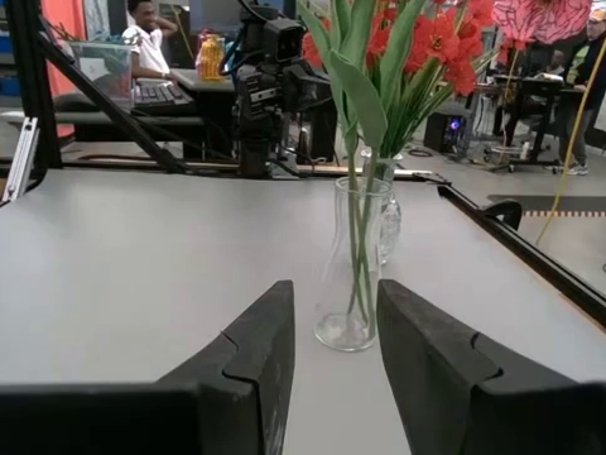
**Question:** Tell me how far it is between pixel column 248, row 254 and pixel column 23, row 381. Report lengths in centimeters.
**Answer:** Looks like 26.2 centimeters.

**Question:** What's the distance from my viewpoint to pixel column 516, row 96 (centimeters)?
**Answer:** About 477.4 centimeters.

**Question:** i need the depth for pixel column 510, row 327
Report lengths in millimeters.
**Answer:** 412 millimeters.

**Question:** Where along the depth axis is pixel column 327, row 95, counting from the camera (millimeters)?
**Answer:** I'd estimate 553 millimeters.

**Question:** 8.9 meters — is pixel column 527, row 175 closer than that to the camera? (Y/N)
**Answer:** Y

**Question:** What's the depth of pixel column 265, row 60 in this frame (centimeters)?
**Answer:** Its depth is about 59.0 centimeters.

